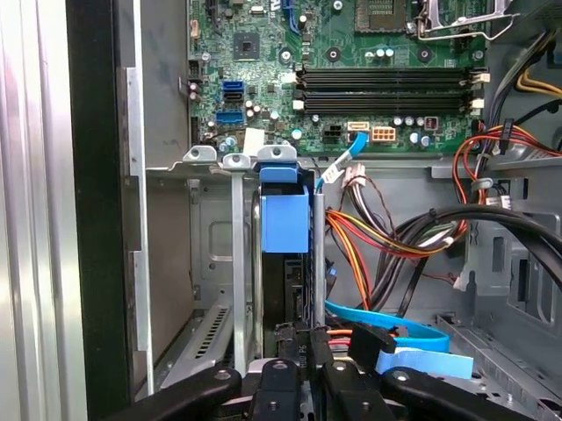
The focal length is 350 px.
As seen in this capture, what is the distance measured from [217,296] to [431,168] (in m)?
0.219

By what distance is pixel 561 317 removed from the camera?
0.206 m

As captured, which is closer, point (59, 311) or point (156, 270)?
point (156, 270)

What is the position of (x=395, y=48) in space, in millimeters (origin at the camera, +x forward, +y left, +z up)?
(282, -94, 136)

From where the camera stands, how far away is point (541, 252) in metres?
0.198

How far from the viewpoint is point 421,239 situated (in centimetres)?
25.9

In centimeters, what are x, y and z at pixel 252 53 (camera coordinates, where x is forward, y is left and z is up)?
(28.5, 2.3, 13.3)

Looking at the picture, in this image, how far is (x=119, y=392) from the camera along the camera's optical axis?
0.479 feet

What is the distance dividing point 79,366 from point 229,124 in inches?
10.48

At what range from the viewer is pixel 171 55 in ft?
0.817

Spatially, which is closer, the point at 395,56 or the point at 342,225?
the point at 342,225

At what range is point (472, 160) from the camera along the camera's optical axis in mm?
286

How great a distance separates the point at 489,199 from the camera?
0.867 ft

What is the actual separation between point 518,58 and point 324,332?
293mm

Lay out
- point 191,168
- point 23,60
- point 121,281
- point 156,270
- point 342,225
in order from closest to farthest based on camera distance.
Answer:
point 121,281, point 191,168, point 156,270, point 342,225, point 23,60

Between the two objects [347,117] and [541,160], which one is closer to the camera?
[541,160]

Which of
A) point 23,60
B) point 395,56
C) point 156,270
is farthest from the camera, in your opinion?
point 23,60

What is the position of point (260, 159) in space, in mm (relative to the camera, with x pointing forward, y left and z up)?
(152, 9, 24)

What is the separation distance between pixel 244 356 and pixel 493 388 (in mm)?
155

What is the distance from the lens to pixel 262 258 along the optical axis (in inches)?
6.35

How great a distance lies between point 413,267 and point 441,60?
0.582 feet

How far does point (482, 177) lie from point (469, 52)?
0.103 meters

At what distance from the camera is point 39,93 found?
307mm
